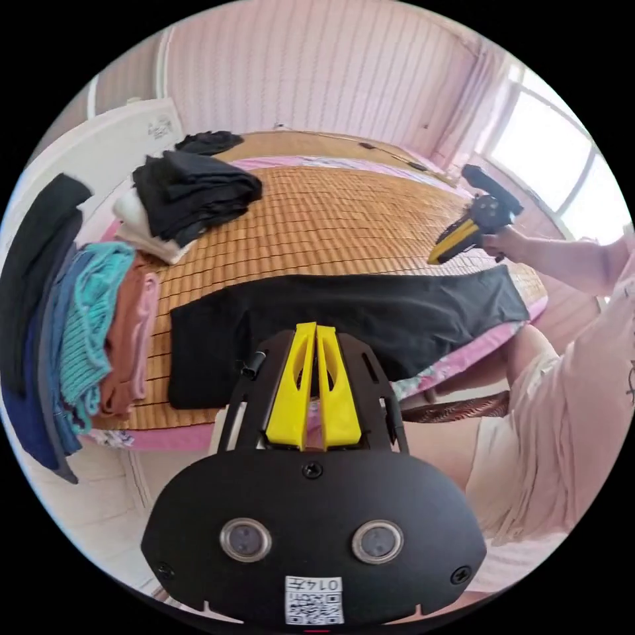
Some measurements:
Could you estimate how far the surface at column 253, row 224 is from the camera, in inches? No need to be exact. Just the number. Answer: 16
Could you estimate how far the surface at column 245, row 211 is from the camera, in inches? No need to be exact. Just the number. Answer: 16
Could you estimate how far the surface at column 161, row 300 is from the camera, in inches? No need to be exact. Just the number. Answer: 12
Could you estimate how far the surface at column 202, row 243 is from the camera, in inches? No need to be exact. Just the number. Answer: 14
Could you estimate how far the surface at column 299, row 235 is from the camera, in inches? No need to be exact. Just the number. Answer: 16
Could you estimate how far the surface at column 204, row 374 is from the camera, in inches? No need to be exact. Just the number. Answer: 9
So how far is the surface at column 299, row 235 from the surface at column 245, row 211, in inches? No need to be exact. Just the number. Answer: 7
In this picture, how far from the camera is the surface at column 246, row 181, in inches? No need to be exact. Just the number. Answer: 14
